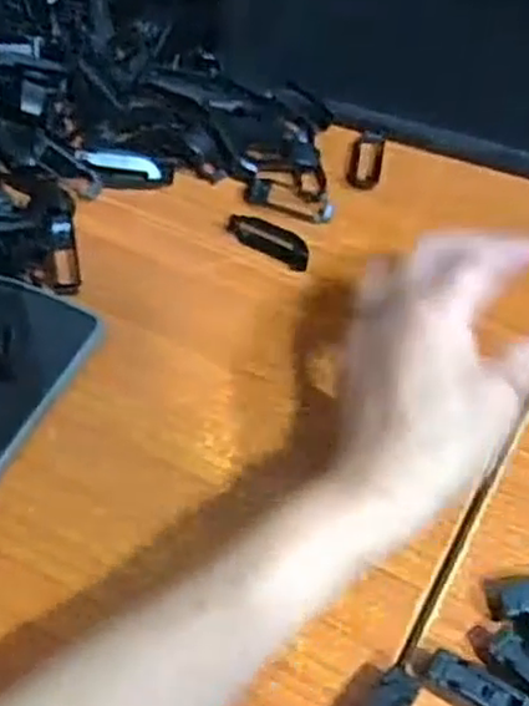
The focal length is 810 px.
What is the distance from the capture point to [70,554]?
14.84 inches

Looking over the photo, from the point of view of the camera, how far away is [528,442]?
43.7 centimetres

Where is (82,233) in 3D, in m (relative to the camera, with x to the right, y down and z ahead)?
(-0.113, -0.072, 0.508)

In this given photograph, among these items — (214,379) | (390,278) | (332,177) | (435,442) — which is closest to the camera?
(435,442)

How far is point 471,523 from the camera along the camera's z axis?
0.408 m

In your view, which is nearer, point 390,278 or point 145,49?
point 390,278

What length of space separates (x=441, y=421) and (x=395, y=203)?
0.241 meters

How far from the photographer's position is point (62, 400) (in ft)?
1.417

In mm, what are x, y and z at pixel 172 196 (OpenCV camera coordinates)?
(-61, -98, 541)

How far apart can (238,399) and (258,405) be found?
12 millimetres

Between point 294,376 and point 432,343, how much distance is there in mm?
119

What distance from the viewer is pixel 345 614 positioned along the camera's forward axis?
0.373 m

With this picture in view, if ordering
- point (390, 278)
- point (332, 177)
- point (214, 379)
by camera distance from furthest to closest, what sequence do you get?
point (332, 177), point (214, 379), point (390, 278)

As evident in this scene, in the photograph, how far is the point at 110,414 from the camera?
0.433 m

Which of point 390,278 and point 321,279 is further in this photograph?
point 321,279

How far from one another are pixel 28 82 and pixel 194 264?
15.6 centimetres

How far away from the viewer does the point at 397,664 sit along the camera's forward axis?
355 millimetres

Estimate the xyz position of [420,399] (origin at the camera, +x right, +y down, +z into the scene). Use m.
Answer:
(0.063, 0.020, 0.338)

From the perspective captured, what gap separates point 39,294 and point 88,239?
0.215 ft

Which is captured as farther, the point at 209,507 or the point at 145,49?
the point at 145,49

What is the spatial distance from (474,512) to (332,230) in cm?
20.2

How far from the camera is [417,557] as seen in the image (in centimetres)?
39.5

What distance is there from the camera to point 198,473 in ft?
1.351
